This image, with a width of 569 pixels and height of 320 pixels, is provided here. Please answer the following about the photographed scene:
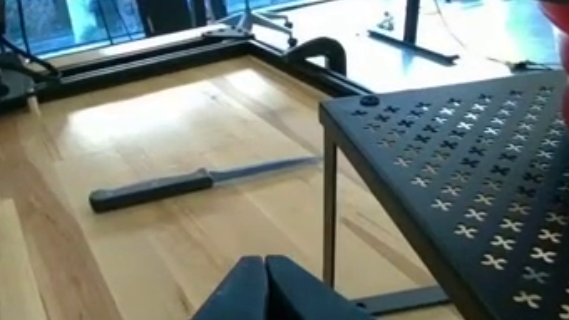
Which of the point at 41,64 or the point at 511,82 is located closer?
the point at 511,82

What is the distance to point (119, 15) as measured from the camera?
353.1 centimetres

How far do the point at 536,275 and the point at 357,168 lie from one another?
91mm

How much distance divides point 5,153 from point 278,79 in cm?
34.1

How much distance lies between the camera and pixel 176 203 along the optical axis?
0.452m

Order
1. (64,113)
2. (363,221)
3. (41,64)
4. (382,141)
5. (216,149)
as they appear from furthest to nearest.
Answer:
(41,64), (64,113), (216,149), (363,221), (382,141)

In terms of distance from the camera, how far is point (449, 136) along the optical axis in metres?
0.239

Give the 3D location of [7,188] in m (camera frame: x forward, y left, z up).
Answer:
(0.480, 0.259, -0.026)

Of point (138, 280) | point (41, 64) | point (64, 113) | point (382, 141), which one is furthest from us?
point (41, 64)

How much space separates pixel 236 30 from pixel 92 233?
0.501 metres

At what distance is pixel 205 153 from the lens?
53.2cm

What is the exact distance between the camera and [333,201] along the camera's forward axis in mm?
294

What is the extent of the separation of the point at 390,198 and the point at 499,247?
4.4 cm

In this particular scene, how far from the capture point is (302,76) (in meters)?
0.698

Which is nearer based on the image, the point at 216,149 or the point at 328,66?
the point at 216,149

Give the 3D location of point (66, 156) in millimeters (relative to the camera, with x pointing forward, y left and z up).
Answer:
(532, 223, 4)

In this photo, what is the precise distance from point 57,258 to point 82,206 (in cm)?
7.1

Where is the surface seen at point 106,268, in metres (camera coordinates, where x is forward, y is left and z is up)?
(0.376, 0.128, -0.078)

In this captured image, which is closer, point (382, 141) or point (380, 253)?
point (382, 141)

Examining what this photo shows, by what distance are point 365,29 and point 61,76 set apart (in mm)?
3246

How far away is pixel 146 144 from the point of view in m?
0.550

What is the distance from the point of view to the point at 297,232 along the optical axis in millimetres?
414

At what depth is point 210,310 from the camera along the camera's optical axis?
0.077m
